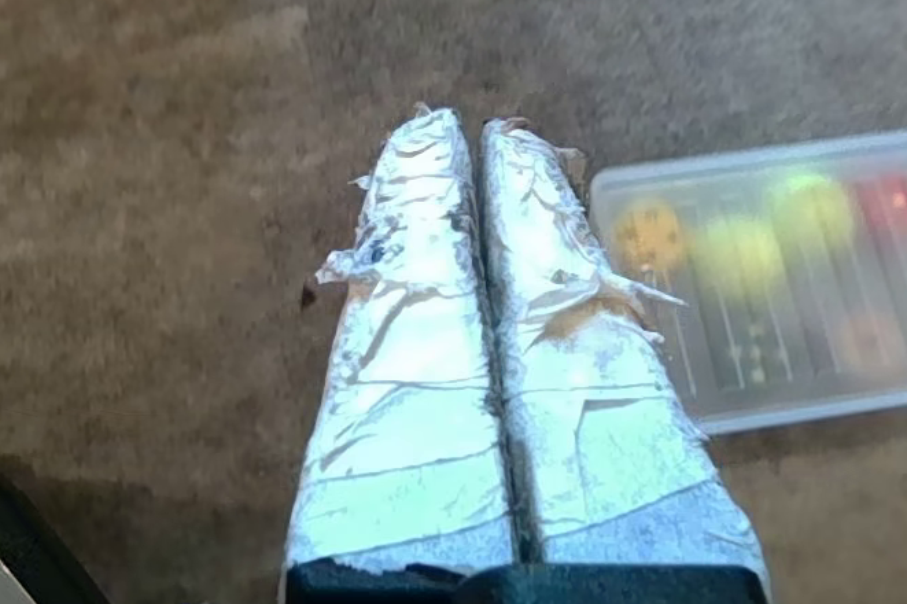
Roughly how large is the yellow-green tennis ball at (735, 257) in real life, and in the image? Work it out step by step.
Real size ≈ 6.2 cm
Edge pixels: (693, 257), (781, 257)
Size in the image = 781 - 693 = 88 px
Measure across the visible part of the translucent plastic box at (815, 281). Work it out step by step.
Real size ≈ 19.3 cm
Edge pixels: (794, 146), (836, 415)
Size in the image = √((836 - 794)² + (415 - 146)²) = 272 px
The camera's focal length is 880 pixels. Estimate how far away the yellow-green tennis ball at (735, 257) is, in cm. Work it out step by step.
Distance = focal length · real size / size in the image = 880 · 6.2 / 88 = 62.0 cm
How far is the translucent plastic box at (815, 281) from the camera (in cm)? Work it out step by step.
Distance = focal length · real size / size in the image = 880 · 19.3 / 272 = 62.4 cm
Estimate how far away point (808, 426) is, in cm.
64.3
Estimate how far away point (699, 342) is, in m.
0.600
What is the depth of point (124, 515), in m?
0.621
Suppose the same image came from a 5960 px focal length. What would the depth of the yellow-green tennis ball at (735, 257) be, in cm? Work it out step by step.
Distance = focal length · real size / size in the image = 5960 · 6.2 / 88 = 419.9 cm
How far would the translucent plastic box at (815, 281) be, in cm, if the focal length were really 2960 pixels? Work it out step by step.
Distance = focal length · real size / size in the image = 2960 · 19.3 / 272 = 210.0 cm
